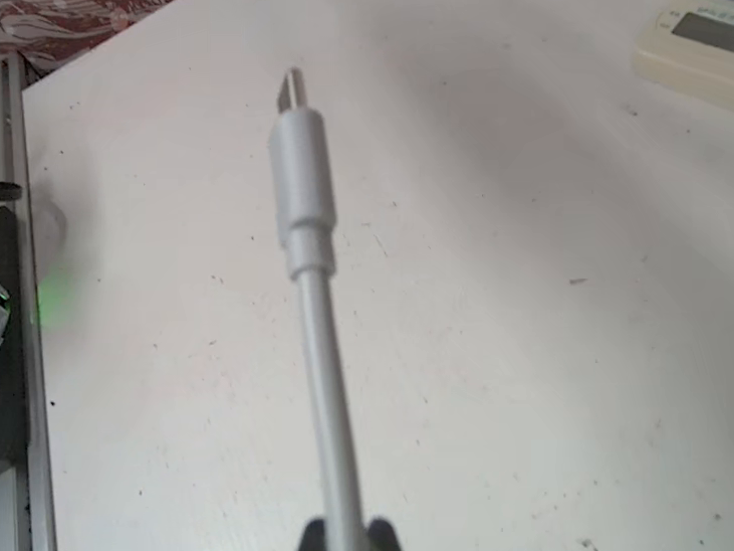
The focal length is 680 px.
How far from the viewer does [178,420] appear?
37.0cm

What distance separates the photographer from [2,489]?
1.255 feet

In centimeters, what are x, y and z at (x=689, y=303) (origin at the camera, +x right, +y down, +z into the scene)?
(14.5, 0.9, 31.7)

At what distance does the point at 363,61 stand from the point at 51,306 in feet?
0.856

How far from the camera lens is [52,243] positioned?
473mm

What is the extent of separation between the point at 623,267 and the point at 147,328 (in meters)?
0.267

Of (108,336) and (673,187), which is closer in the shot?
(673,187)

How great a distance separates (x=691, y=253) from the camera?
32.7 cm

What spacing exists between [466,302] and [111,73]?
0.383 meters

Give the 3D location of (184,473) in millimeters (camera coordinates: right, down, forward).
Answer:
(-93, 90, 355)

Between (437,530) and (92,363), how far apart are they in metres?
0.224

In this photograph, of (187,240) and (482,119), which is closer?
(482,119)

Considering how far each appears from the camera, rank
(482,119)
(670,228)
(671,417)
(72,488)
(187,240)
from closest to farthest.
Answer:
(671,417), (670,228), (72,488), (482,119), (187,240)

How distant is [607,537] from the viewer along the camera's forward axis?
0.284 metres

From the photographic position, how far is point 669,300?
0.320m

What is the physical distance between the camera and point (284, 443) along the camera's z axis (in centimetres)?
34.5

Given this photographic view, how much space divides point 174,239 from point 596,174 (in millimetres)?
261

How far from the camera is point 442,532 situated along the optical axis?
0.303m

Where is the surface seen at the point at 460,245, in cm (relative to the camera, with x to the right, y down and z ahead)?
(5.0, -1.7, 36.8)

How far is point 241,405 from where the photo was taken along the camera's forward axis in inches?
14.26

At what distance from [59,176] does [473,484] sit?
1.248ft

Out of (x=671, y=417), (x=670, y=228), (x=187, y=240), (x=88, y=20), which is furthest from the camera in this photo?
(x=88, y=20)
